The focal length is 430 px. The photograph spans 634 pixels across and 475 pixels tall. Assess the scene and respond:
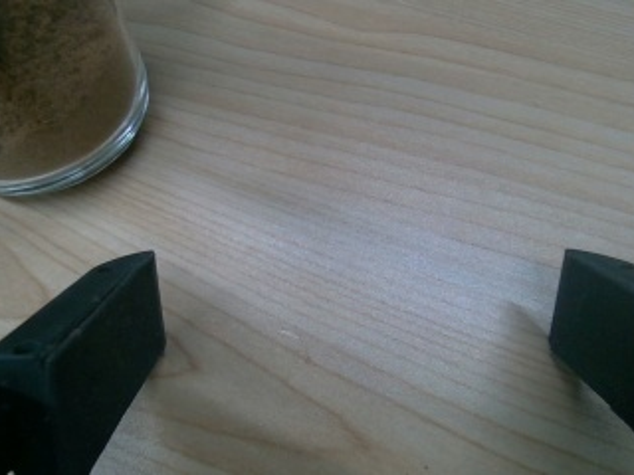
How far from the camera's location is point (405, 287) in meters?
0.10

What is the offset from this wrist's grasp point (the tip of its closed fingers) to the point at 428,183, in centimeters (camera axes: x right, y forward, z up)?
(2.3, 0.7, 2.4)

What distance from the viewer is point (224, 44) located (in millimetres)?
145

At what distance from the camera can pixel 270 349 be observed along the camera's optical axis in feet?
0.32

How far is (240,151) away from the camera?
0.405 ft

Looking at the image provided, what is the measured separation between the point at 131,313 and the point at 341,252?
0.05m

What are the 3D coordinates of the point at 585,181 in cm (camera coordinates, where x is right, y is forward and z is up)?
(7.5, 12.0, 1.6)

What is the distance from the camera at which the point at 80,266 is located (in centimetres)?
10.6

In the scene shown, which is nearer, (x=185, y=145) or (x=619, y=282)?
(x=619, y=282)

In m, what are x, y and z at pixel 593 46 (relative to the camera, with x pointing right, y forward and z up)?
(0.093, 0.145, 0.064)

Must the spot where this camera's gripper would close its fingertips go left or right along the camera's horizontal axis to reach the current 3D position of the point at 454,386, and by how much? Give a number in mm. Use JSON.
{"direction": "right", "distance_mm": 22}

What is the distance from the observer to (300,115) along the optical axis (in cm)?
13.0

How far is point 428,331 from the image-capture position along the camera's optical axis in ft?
0.33

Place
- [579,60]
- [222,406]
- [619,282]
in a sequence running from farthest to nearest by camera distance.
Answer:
1. [579,60]
2. [222,406]
3. [619,282]

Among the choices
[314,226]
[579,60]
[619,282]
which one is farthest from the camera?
[579,60]

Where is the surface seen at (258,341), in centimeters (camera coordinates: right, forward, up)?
(-1.3, 9.9, -2.4)

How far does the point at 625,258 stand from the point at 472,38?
3.38 inches

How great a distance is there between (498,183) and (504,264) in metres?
0.03

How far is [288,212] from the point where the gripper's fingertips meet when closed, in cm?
2.2

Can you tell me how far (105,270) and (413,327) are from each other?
67 mm

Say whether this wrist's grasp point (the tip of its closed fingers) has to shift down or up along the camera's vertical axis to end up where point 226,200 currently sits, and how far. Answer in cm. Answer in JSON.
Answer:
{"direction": "up", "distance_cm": 1.8}

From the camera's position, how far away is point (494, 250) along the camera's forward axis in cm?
11.0

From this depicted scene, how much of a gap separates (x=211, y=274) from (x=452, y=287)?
0.195ft

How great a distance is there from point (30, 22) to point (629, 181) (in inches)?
5.83

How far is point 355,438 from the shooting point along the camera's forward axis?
3.53 inches

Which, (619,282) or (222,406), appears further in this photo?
(222,406)
